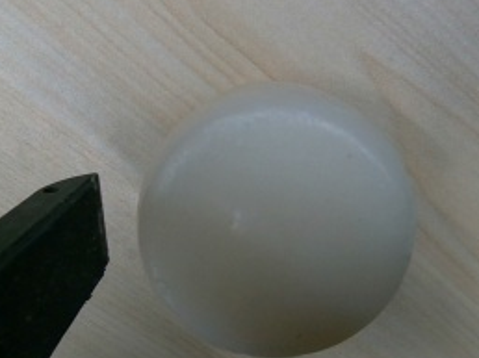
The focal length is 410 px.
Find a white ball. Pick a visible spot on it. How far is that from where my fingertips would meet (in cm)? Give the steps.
Where the fingertips would meet: at (293, 186), depth ≈ 11.2 cm
White ball: at (277, 210), depth ≈ 9.1 cm
Ahead = object depth - fingertip depth = 9.1 - 11.2 = -2.1 cm
Right of the fingertips ≈ -0.5 cm
Down from the fingertips ≈ 0.4 cm
Straight-line distance = √(ahead² + right² + down²) = √((-2.1)² + (-0.5)² + 0.4²) = 2.2 cm
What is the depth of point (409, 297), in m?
0.133
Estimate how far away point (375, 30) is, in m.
0.114
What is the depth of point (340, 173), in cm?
9.1
